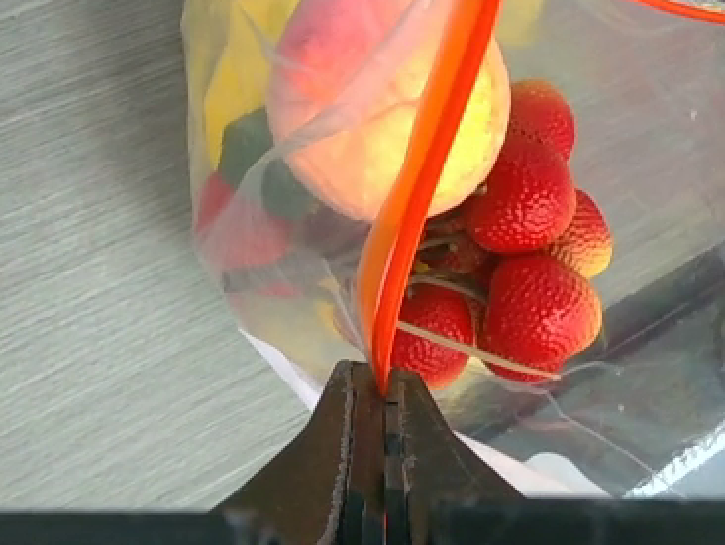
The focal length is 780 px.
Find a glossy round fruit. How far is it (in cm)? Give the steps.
Position in the image: (521, 209)
Edges: (493, 251), (555, 154)
Apparent size = √((555 - 493)² + (251 - 154)²) = 115 px
Real size ≈ 3.8 cm
Depth = focal length × real size / apparent size = 780 × 3.8 / 115 = 25.8 cm
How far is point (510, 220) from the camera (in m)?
0.250
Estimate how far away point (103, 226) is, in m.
0.329
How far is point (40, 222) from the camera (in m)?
0.316
